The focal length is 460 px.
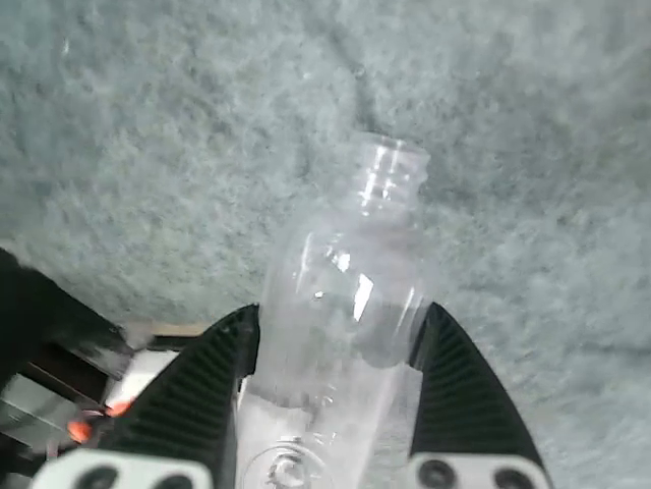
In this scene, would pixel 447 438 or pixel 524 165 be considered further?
pixel 524 165

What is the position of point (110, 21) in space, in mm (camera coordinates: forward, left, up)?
(134, 65, 65)

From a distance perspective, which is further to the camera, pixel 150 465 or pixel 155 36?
pixel 155 36

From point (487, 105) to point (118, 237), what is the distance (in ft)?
0.49

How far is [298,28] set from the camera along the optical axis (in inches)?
5.09

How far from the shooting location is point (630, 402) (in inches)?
8.95

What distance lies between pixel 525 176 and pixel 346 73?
68mm

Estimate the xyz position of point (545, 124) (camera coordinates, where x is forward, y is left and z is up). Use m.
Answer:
(0.140, -0.064, 0.037)

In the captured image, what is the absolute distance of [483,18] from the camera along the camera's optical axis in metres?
0.12

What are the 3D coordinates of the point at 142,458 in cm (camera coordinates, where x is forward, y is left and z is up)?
(7.5, 3.1, -3.5)

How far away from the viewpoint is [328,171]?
159 millimetres

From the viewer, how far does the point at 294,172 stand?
16.1 cm

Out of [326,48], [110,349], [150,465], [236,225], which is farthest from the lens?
[110,349]

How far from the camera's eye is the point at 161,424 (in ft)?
0.28

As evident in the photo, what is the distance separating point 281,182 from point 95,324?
137 millimetres

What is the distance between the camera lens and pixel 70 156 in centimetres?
16.6

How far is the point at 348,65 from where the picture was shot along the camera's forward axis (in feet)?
0.44

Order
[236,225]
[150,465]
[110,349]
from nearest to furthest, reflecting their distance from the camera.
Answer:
1. [150,465]
2. [236,225]
3. [110,349]

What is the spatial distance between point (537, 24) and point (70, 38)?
0.441ft

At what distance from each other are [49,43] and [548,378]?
0.794 feet

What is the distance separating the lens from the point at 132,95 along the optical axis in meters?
0.15

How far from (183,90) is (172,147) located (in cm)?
2.2

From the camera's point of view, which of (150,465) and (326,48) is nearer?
(150,465)
